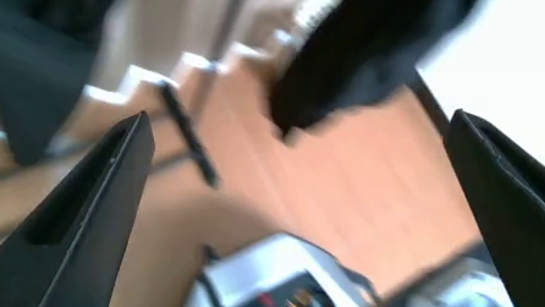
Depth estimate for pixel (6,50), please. 38.3 cm
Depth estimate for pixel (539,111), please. 132.7 cm
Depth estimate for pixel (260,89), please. 147.6 cm
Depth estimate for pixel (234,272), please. 97.0 cm
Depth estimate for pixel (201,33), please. 127.2 cm
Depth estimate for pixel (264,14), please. 131.3 cm
